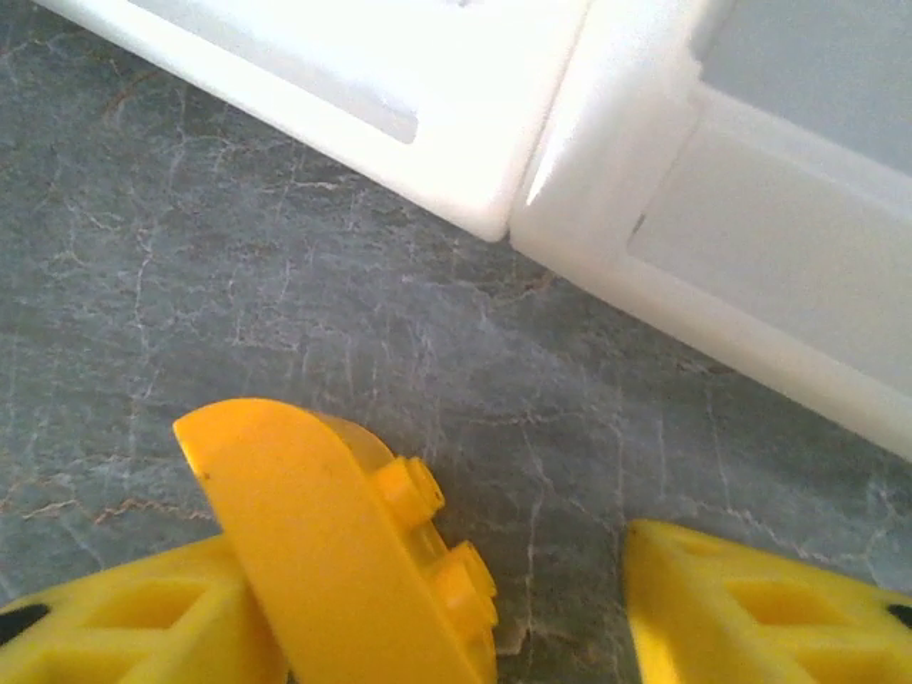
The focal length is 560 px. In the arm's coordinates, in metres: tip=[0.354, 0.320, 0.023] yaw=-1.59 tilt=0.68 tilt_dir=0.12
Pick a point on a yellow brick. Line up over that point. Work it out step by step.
Yellow brick: at (342, 540)
Going straight down, the gripper lands at: (464, 546)
Error right in the image ≈ -0.011 m
Error up in the image ≈ 0.005 m
Image right, in the arm's axes = (cos(yaw), sin(yaw)) = (cos(-1.59), sin(-1.59)) = (-0.019, -1.000)
Image up, in the arm's axes = (-sin(yaw), cos(yaw)) = (1.000, -0.019)
Move = error right × image right + error up × image up = -0.011 × (-0.019, -1.000) + 0.005 × (1.000, -0.019) = (0.005, 0.011) m
Goal = tip + move = (0.354, 0.320) + (0.005, 0.011) = (0.359, 0.331) m
Length of the move = √(0.005² + 0.011²) = 0.012 m
Lined up before the move (within 0.02 m)? 0.012 < 0.02, so yes
